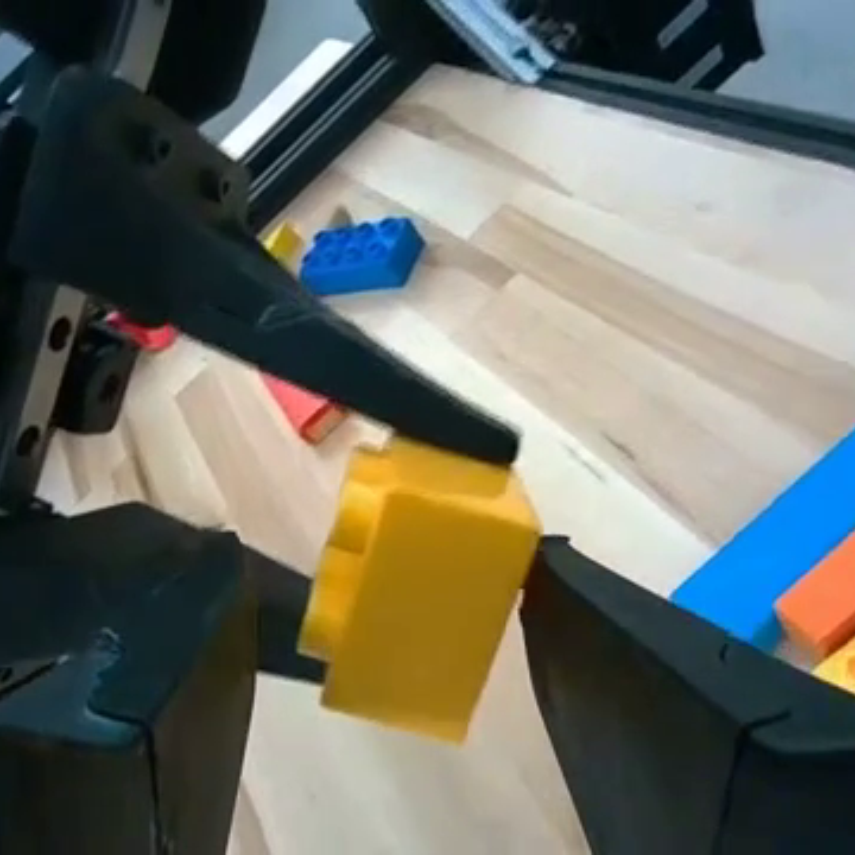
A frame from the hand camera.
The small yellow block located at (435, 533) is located 2 cm from the end effector's fingertips.
